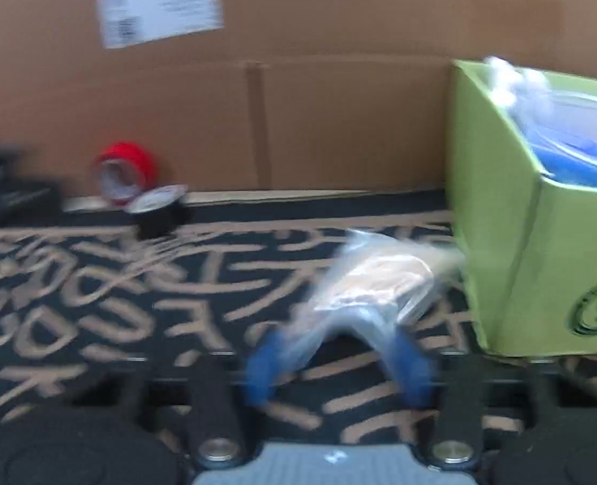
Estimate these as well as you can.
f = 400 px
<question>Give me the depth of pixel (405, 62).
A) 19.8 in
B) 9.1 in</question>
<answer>B) 9.1 in</answer>
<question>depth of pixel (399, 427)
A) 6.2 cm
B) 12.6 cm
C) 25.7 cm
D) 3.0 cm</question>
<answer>B) 12.6 cm</answer>
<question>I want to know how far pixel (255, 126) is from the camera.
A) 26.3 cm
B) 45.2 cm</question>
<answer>A) 26.3 cm</answer>
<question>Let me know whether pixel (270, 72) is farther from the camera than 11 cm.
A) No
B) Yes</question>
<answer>B) Yes</answer>
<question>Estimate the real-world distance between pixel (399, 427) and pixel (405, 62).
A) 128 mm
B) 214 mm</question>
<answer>B) 214 mm</answer>
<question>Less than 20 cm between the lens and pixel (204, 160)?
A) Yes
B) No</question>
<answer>B) No</answer>
